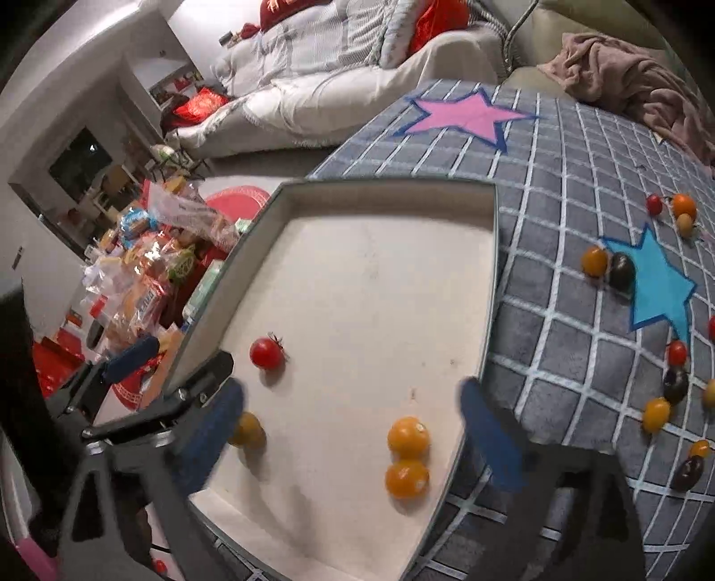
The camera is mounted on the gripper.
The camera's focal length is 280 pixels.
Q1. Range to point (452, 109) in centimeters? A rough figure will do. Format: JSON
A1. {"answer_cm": 32}

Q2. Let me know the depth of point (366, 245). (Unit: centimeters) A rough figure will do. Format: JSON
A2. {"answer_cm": 22}

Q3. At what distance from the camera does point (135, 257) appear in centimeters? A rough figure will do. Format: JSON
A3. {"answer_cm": 51}

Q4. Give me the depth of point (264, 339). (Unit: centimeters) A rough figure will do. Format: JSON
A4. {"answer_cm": 19}

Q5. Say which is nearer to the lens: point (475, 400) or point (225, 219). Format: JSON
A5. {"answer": "point (475, 400)"}

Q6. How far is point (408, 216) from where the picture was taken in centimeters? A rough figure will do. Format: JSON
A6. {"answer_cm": 22}

